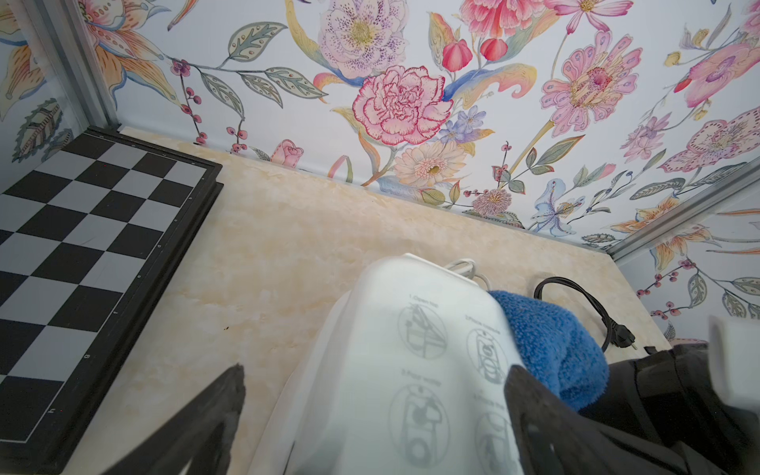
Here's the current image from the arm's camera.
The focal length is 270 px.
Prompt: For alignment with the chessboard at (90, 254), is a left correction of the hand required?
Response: Yep

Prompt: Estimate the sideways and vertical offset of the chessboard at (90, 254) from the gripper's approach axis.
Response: Left 27.7 cm; down 4.7 cm

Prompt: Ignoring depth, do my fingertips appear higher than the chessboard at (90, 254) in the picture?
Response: Nope

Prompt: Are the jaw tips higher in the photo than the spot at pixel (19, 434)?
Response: Yep

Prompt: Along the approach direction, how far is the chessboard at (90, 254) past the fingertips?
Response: 15.8 cm

